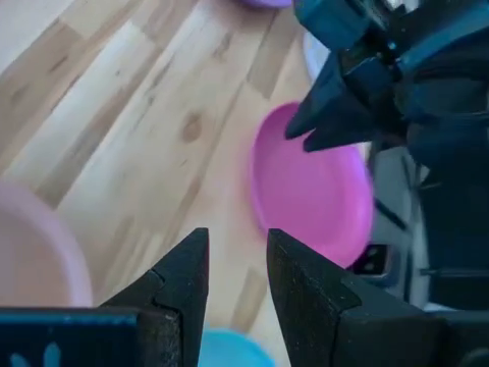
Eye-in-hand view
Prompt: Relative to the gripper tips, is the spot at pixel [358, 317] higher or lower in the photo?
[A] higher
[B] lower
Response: B

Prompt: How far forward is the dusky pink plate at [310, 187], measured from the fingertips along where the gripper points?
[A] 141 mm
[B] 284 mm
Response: B

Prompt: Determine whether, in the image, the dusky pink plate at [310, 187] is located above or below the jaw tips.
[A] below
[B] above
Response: B

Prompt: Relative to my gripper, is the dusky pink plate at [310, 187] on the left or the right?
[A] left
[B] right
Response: B

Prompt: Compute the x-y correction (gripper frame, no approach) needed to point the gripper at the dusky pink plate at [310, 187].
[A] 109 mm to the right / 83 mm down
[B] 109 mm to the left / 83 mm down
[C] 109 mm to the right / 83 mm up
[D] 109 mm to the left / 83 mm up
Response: A

